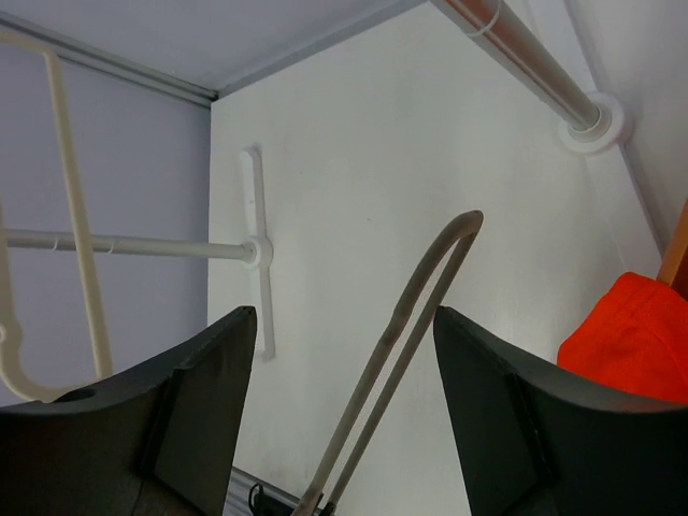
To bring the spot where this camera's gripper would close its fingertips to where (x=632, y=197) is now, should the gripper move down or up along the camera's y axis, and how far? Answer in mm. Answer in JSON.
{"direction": "up", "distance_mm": 78}

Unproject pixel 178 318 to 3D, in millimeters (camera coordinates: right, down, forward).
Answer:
(-340, 112, 841)

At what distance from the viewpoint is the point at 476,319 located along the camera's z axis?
1.584 ft

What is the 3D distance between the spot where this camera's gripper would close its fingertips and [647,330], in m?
0.197

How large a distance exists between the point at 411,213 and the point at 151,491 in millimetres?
496

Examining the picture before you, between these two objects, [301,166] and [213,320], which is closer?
[301,166]

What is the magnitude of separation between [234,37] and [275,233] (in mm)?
325

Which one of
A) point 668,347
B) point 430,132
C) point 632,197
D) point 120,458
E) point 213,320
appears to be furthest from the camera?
point 213,320

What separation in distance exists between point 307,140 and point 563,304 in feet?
1.461

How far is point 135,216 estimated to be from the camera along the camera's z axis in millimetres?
776

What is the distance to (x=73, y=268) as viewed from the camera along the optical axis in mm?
698

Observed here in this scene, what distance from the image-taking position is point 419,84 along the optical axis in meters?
0.542

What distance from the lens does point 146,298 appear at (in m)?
0.791

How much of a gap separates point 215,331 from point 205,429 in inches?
1.11

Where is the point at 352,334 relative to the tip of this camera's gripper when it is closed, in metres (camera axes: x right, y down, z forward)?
(0.007, 0.084, 0.453)

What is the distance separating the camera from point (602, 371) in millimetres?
256

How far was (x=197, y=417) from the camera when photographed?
94 millimetres

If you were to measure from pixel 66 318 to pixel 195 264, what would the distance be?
250mm

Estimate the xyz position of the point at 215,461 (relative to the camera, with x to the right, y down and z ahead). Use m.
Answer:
(-0.034, 0.051, 0.107)

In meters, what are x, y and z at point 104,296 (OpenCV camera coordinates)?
(-0.429, 0.059, 0.735)

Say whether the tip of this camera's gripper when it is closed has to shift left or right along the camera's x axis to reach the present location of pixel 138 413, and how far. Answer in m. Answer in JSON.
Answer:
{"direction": "left", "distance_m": 0.033}

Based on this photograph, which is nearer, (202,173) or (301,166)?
(301,166)

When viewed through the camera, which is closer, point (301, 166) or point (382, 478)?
point (382, 478)

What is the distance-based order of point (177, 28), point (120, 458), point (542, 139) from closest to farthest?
point (120, 458) < point (542, 139) < point (177, 28)

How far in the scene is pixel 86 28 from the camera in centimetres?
64.8

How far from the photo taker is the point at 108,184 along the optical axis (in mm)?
741

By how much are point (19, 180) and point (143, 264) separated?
0.759 feet
